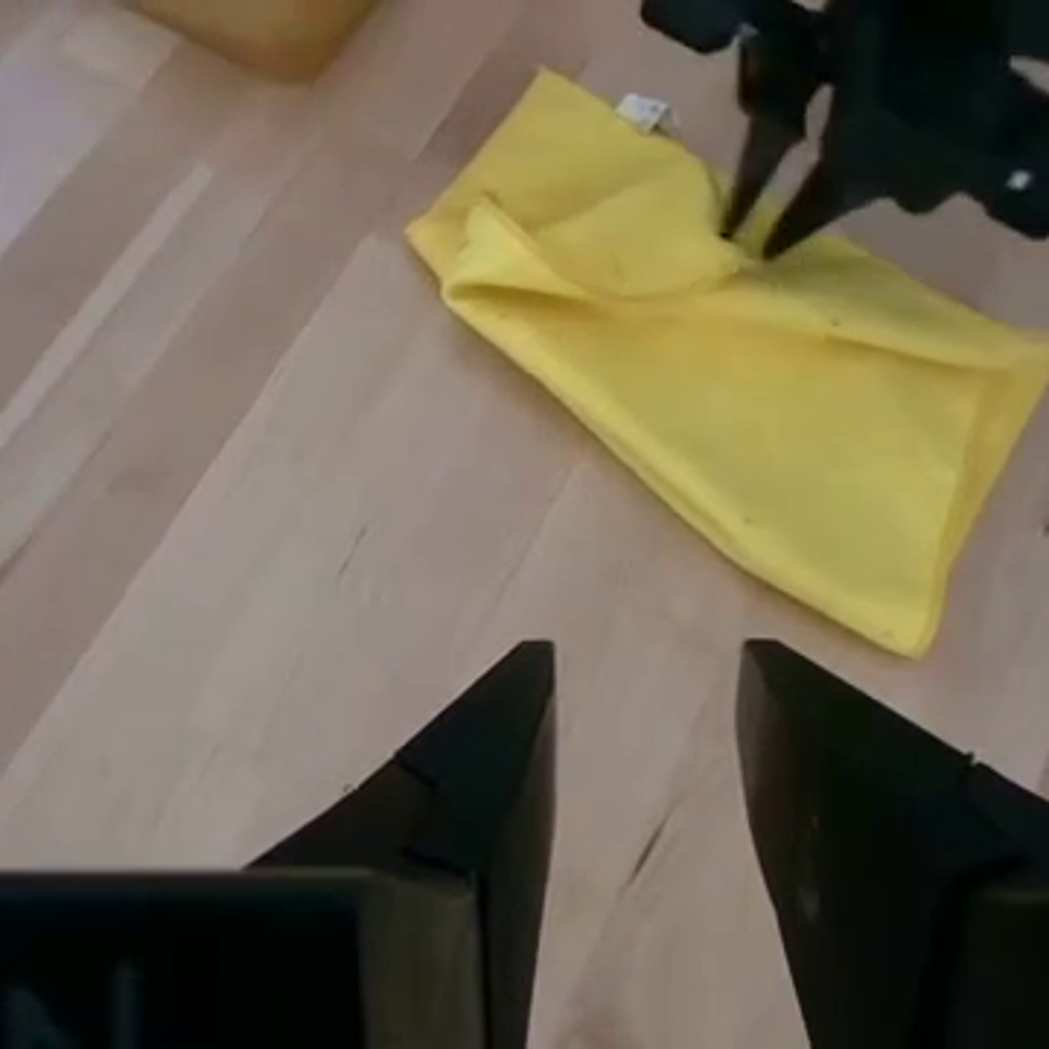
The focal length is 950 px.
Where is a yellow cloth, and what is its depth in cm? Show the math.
Position in the image: (799, 391)
Opposite edges: (432, 210), (984, 499)
Apparent span = sqrt((984 - 432)^2 + (499 - 210)^2) = 623 px
Physical span ≈ 29.1 cm
Distance = focal length * physical span / apparent span = 950 * 29.1 / 623 = 44.4 cm
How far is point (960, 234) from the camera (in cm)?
47.5
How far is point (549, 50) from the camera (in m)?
0.49
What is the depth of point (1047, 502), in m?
0.43
